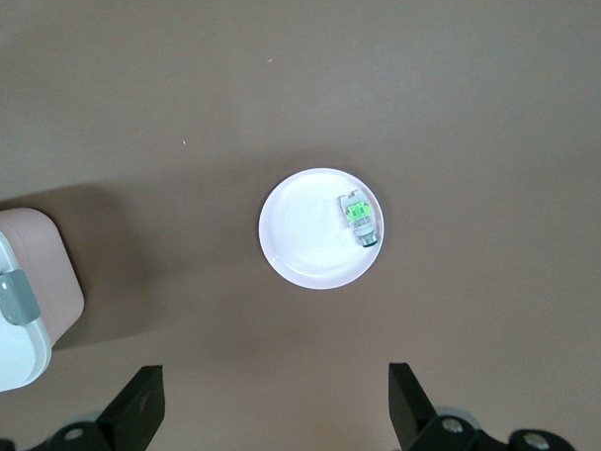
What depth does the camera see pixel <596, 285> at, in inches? Approx. 23.5 inches.
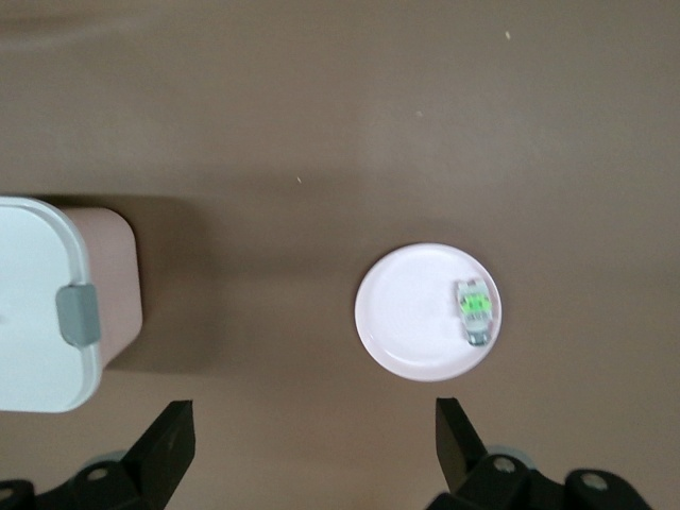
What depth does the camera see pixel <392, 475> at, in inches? Approx. 23.7 inches.
